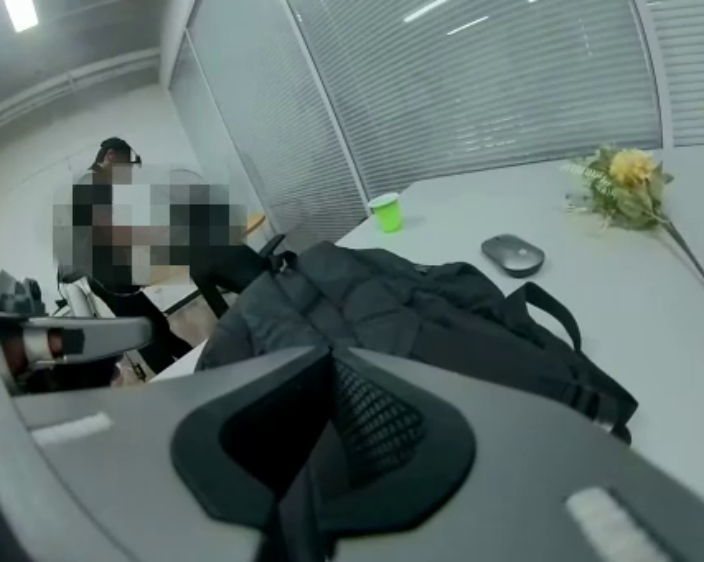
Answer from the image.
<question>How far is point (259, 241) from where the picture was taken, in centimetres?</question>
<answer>About 223.2 centimetres</answer>
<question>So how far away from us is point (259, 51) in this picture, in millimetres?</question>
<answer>About 880 millimetres</answer>
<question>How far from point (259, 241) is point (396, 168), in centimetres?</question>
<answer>About 169.2 centimetres</answer>
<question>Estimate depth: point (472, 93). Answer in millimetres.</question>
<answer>About 574 millimetres</answer>
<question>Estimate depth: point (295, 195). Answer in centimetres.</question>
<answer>About 142.3 centimetres</answer>
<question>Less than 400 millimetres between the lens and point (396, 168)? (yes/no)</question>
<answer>No</answer>
